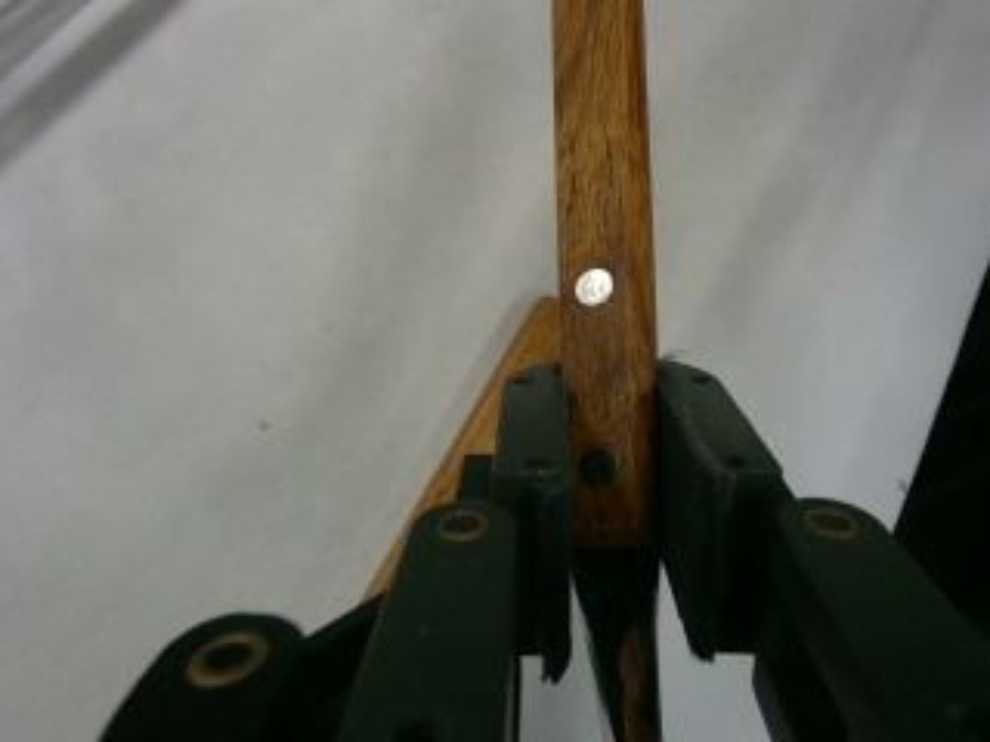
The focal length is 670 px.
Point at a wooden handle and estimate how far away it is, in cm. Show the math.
Location: (601, 165)
Opposite edges: (562, 274), (651, 272)
Size in pixels = sqrt((651 - 562)**2 + (274 - 272)**2) = 89 px
True size ~ 1.2 cm
Distance from the camera = focal length * true size / size in pixels = 670 * 1.2 / 89 = 9.0 cm
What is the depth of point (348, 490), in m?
0.14
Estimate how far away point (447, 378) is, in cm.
14.7
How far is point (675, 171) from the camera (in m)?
0.18
